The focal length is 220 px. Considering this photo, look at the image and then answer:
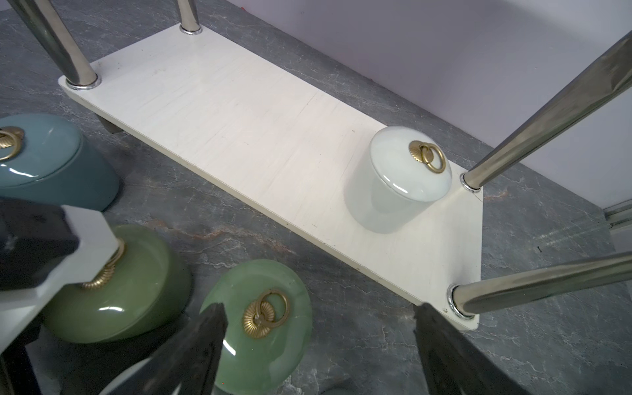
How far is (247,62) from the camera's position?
32.7 centimetres

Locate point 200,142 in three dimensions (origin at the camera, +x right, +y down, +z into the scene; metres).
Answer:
(-0.129, -0.051, 0.243)

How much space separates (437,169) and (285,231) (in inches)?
7.29

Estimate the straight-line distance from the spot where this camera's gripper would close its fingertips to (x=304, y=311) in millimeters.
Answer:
78

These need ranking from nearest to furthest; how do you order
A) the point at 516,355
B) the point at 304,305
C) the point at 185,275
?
the point at 304,305
the point at 185,275
the point at 516,355

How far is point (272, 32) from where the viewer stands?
1.657 feet

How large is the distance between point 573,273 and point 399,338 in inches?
6.79

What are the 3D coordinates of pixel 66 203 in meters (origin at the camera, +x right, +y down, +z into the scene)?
(-0.229, 0.010, 0.201)

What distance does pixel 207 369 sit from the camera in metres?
0.08

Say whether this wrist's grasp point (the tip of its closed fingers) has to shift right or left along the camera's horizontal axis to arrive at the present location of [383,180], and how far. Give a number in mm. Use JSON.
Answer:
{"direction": "right", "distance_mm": 51}

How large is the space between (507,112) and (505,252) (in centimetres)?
25.3

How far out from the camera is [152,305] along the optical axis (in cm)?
15.7

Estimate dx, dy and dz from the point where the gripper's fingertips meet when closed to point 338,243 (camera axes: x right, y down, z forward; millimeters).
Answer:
(21, -3, 127)

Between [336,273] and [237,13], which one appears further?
[237,13]

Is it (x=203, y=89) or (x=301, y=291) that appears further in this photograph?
(x=203, y=89)

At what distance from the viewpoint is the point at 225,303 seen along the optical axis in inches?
6.00

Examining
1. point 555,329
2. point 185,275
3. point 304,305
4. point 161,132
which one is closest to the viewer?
point 304,305

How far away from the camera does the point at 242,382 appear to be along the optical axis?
0.448ft

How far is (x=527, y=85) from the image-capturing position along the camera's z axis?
0.39 metres

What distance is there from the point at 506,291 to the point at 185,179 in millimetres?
350

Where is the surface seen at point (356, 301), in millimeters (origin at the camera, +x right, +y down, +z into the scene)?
(46, 120, 261)

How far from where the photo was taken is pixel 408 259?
0.754 feet

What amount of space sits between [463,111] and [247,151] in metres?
0.45

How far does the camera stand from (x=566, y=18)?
32.0cm

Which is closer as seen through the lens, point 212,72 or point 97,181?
point 97,181

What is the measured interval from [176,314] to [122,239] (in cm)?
8.8

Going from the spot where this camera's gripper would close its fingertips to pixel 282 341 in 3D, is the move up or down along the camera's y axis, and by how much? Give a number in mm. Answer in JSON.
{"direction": "down", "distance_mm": 44}
